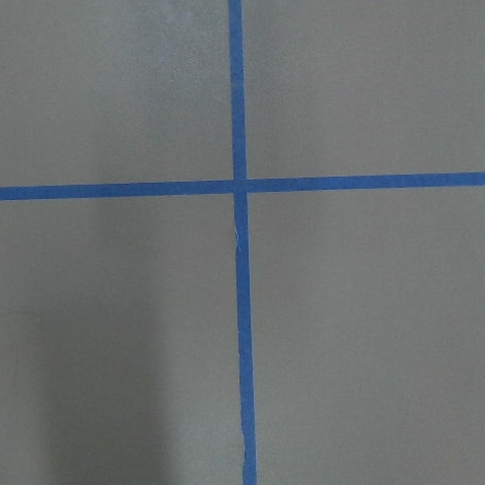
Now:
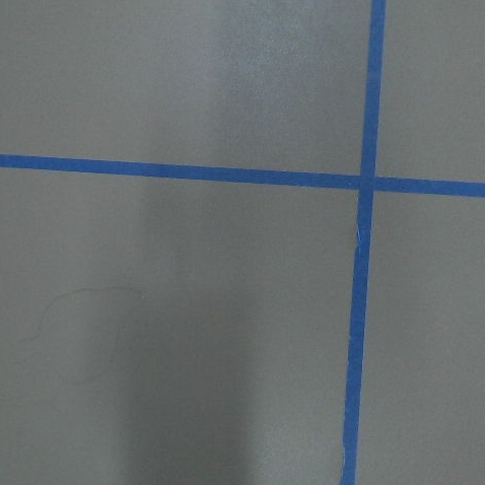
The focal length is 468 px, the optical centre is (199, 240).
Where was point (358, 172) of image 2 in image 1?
[231, 177]
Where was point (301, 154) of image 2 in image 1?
[177, 164]
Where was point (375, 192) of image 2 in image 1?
[248, 194]
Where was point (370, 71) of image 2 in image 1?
[234, 80]
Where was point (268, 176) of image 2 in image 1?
[148, 187]
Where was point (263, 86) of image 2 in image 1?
[135, 102]
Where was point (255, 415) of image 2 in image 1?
[159, 416]
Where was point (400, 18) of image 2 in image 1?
[256, 29]
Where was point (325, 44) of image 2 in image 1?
[189, 57]
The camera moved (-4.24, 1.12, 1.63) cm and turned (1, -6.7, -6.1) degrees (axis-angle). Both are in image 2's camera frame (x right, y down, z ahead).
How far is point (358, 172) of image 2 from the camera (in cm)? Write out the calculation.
Same point in image 1: (231, 177)
Lens distortion: small
Corrected for the turn = (231, 177) rotated by (-1, 6.7, 6.1) degrees = (293, 191)
Shift in x = 293 − 358 = -65 px
Pixels from centre = 293 − 199 = 94 px
Depth = (focal length × move right − pixels from centre × move ahead) ÷ shift = (468 × (-4.24) − 94 × 1.63) ÷ (-65) = (-1984.32 − 153.22) ÷ (-65) = -2137.54 ÷ (-65) = 32.9 cm
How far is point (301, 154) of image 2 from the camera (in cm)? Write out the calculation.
Same point in image 1: (177, 164)
Lens distortion: small
Corrected for the turn = (177, 164) rotated by (-1, 6.7, 6.1) degrees = (239, 173)
Shift in x = 239 − 301 = -62 px
Pixels from centre = 239 − 199 = 40 px
Depth = (focal length × move right − pixels from centre × move ahead) ÷ shift = (468 × (-4.24) − 40 × 1.63) ÷ (-62) = (-1984.32 − 65.2) ÷ (-62) = -2049.52 ÷ (-62) = 33.1 cm
